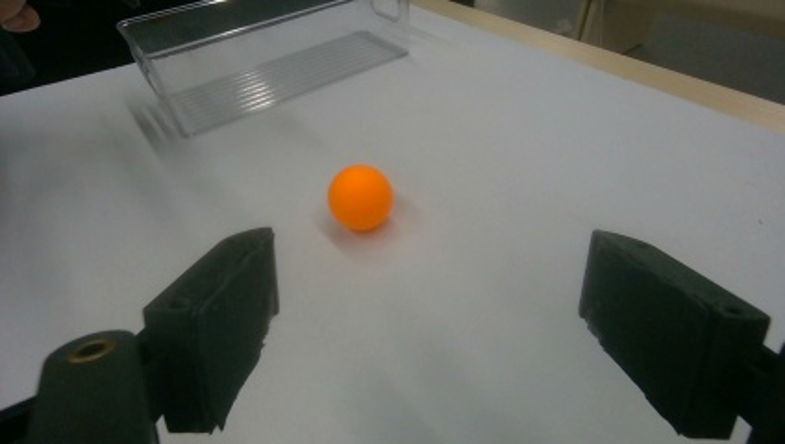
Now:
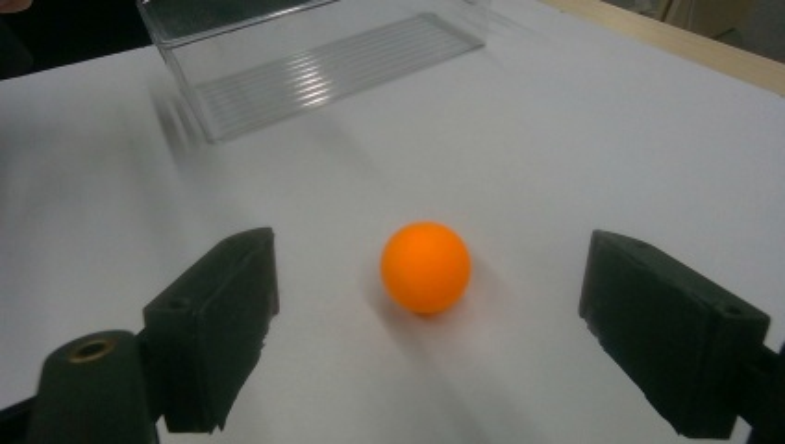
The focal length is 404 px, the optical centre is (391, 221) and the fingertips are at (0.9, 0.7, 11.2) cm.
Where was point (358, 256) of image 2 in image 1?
[312, 205]
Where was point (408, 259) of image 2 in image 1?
[348, 193]
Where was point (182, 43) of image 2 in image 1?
[161, 54]
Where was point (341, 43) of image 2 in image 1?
[290, 55]
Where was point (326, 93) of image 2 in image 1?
[280, 95]
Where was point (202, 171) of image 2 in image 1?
[180, 159]
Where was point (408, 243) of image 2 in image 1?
[346, 178]
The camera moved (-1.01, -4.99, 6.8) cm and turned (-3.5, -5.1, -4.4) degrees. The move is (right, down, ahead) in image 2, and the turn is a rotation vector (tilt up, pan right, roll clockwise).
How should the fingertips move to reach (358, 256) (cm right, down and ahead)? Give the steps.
Same point in image 1: (312, 205)
Lens distortion: small
Corrected for the turn = (312, 205) rotated by (3.5, 5.1, 4.4) degrees = (351, 176)
Parallax in y = 176 - 256 = -80 px
Pixels from centre = 176 - 221 = -45 px
Depth = (focal length * move down - pixels from centre * move ahead) / parallax = (404 * (-4.99) - (-45) * 6.8) / (-80) = (-2015.96 - (-306)) / (-80) = -1709.96 / (-80) = 21.4 cm
Right of the camera = (x - centre x) * depth / focal length = (358 - 391) * 21.4 / 404 = -1.7 cm
Down from the camera = (y - centre y) * depth / focal length = (256 - 221) * 21.4 / 404 = 1.9 cm
From the fingertips = (right, down, depth) - fingertips = (-1.7, 1.9, 21.4) - (0.9, 0.7, 11.2) = (-2.6, 1.2, 10.2) cm
Would closing now pinch that exact spot? no
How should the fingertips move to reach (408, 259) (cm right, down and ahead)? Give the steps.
Same point in image 1: (348, 193)
Lens distortion: small
Corrected for the turn = (348, 193) rotated by (3.5, 5.1, 4.4) degrees = (387, 166)
Parallax in y = 166 - 259 = -93 px
Pixels from centre = 166 - 221 = -55 px
Depth = (focal length * move down - pixels from centre * move ahead) / parallax = (404 * (-4.99) - (-55) * 6.8) / (-93) = (-2015.96 - (-374)) / (-93) = -1641.96 / (-93) = 17.7 cm
Right of the camera = (x - centre x) * depth / focal length = (408 - 391) * 17.7 / 404 = 0.7 cm
Down from the camera = (y - centre y) * depth / focal length = (259 - 221) * 17.7 / 404 = 1.7 cm
From the fingertips = (right, down, depth) - fingertips = (0.7, 1.7, 17.7) - (0.9, 0.7, 11.2) = (-0.2, 1.0, 6.5) cm
Would closing now pinch that exact spot? no
